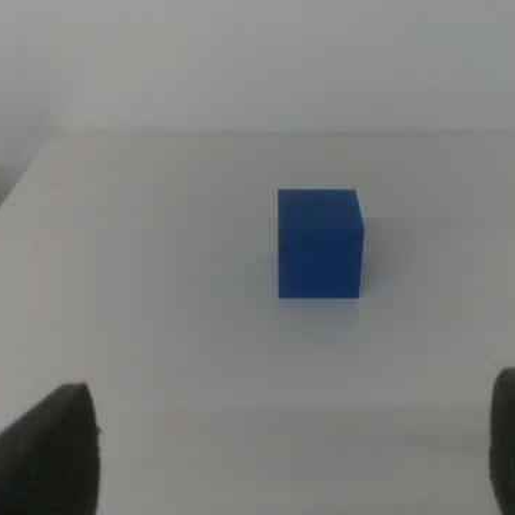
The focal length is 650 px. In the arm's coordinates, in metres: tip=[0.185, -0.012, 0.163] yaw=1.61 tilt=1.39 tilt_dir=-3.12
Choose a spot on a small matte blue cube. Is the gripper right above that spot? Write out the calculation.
Small matte blue cube: at (322, 226)
Going straight down, the gripper lands: below the picture
Offset right in the picture ≈ 0.025 m
Offset up in the picture ≈ 0.239 m
Picture right, in the arm's axes = (cos(yaw), sin(yaw)) = (cos(1.61), sin(1.61)) = (-0.039, 0.999)
Picture up, in the arm's axes = (-sin(yaw), cos(yaw)) = (-0.999, -0.039)
Move = offset right × picture right + offset up × picture up = 0.025 × (-0.039, 0.999) + 0.239 × (-0.999, -0.039) = (-0.240, 0.016) m
Goal = tip + move = (0.185, -0.012) + (-0.240, 0.016) = (-0.055, 0.004) m
Distance to move = √((-0.240)² + 0.016²) = 0.241 m
Lined up (within 0.02 m)? 0.241 ≥ 0.02, so no
